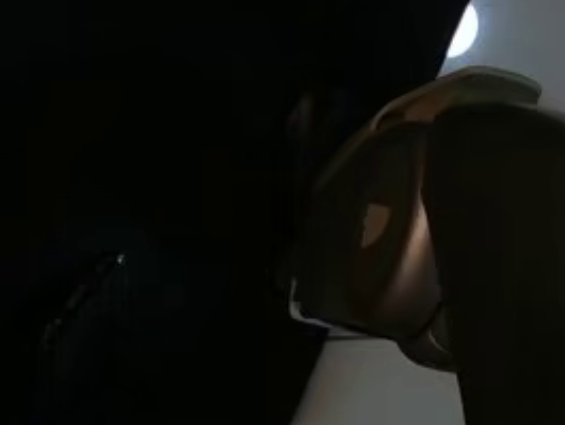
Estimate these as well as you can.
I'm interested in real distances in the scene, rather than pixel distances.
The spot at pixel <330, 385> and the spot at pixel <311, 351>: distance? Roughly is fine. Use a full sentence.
Going straight from the spot at pixel <330, 385> to the spot at pixel <311, 351> covers 3 centimeters.

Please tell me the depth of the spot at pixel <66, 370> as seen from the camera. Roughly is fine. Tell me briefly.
The spot at pixel <66, 370> sits 9 centimeters from the camera.

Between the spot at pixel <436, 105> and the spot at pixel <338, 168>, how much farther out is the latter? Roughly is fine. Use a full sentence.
The distance from the camera to the spot at pixel <338, 168> minus the distance to the spot at pixel <436, 105> comes out to 9 centimeters.

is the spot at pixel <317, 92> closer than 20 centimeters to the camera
No.

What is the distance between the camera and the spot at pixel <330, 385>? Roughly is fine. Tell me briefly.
The depth of the spot at pixel <330, 385> is 62 centimeters.

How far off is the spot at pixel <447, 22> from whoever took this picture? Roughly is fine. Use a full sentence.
Measured from the camera, the spot at pixel <447, 22> is 59 centimeters away.

